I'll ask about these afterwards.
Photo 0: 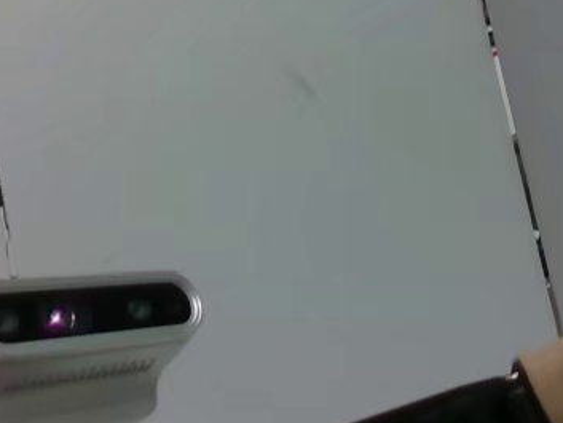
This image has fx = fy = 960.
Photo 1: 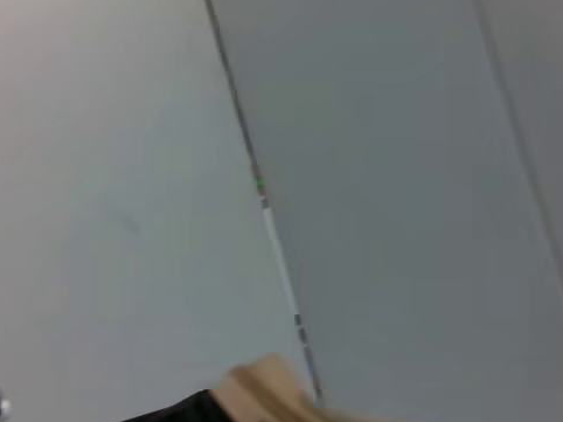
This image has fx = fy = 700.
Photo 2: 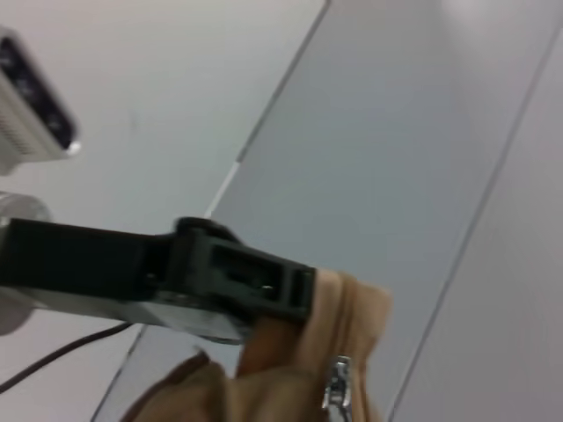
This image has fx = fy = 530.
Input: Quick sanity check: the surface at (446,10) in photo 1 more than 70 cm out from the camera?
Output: no
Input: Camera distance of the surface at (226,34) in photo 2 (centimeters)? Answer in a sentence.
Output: The camera is separated from the surface at (226,34) in photo 2 by 78.0 cm.
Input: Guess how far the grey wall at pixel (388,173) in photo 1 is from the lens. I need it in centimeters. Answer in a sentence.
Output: The distance from the camera to the grey wall at pixel (388,173) in photo 1 is 67.0 cm.
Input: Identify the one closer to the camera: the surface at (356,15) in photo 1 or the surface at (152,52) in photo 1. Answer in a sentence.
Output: Depth-wise, of the surface at (356,15) in photo 1 and the surface at (152,52) in photo 1, the nearer is the surface at (356,15) in photo 1.
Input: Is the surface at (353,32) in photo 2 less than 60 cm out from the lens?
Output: no
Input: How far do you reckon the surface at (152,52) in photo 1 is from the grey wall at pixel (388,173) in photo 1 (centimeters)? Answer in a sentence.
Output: The segment joining the surface at (152,52) in photo 1 and the grey wall at pixel (388,173) in photo 1 has a length of 34.7 cm.
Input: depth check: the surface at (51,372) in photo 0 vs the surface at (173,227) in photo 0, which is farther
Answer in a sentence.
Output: Checking the surface at (51,372) in photo 0 against the surface at (173,227) in photo 0, the farther from the camera turns out to be the surface at (173,227) in photo 0.
